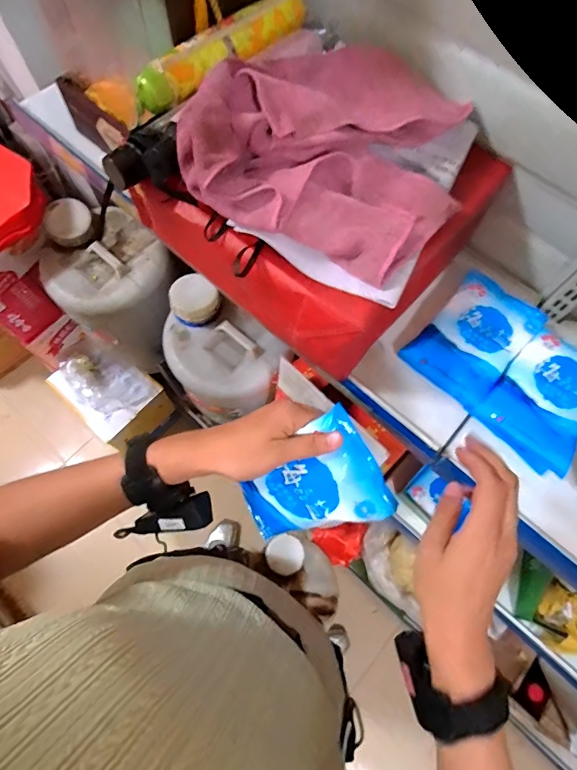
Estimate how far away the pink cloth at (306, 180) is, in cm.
44.4
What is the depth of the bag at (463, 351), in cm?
54.9
